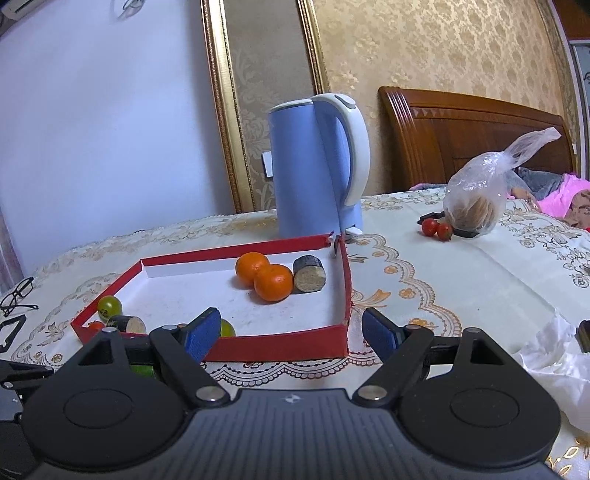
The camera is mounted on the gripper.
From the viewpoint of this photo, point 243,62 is eighty-one centimetres away.
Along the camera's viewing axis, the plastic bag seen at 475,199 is thirty-three centimetres out.
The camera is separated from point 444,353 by eight centimetres.
